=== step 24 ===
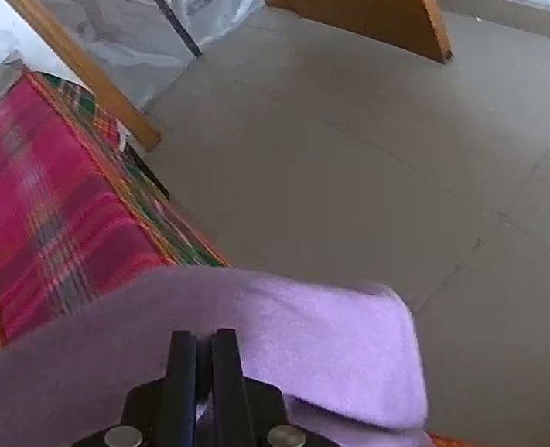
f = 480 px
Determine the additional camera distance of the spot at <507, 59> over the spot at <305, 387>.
Roughly 101.9 cm.

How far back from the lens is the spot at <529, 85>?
Roughly 106.5 cm.

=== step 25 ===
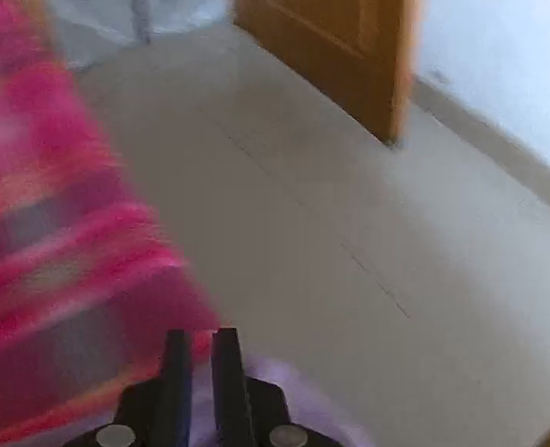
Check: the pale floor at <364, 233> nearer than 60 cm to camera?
No.

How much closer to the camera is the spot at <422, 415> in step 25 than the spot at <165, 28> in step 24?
101.5 cm.

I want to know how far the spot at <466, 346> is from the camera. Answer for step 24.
Roughly 81.3 cm.

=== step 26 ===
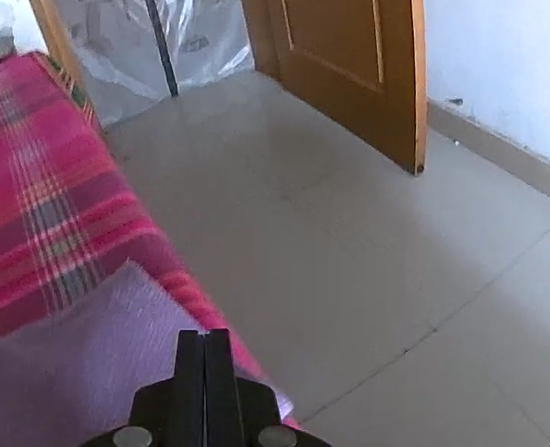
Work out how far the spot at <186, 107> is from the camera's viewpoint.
Roughly 197.2 cm.

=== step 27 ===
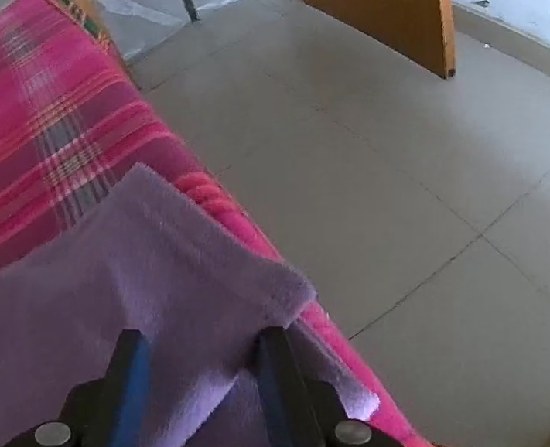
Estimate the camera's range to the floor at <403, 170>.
Roughly 114.0 cm.

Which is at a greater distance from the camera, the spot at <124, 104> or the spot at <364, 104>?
The spot at <364, 104>.

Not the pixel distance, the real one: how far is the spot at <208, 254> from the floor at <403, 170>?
Roughly 106.1 cm.

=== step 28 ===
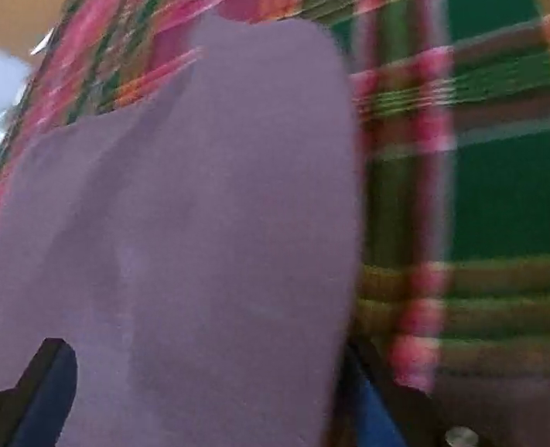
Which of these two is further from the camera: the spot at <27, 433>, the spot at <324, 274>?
The spot at <324, 274>.

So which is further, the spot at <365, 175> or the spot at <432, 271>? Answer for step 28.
The spot at <365, 175>.

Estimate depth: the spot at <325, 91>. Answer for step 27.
Roughly 140.9 cm.

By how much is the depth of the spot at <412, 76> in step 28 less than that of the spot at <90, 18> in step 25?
147.3 cm.

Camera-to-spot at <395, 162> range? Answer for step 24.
Roughly 114.6 cm.

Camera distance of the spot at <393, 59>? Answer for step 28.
Roughly 15.7 cm.

